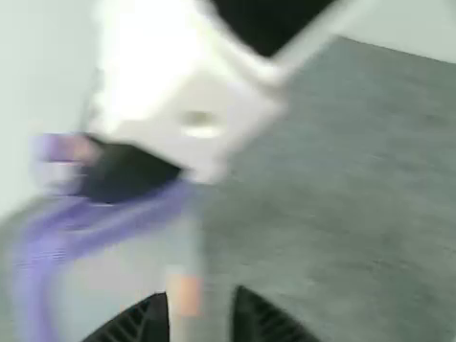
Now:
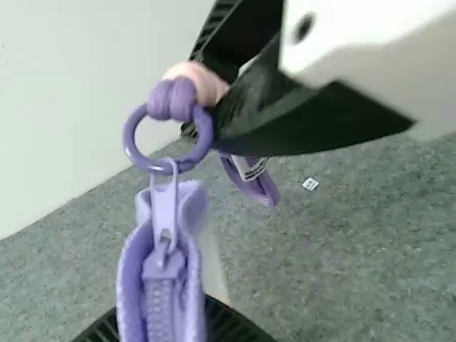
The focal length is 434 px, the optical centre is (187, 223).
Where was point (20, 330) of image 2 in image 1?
out of view
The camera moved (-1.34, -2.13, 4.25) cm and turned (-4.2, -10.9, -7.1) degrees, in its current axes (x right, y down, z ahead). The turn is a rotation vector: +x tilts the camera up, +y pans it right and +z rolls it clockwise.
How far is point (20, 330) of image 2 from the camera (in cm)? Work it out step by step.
In image 1: out of view, so can't triangulate
Estimated depth ≈ 35.3 cm
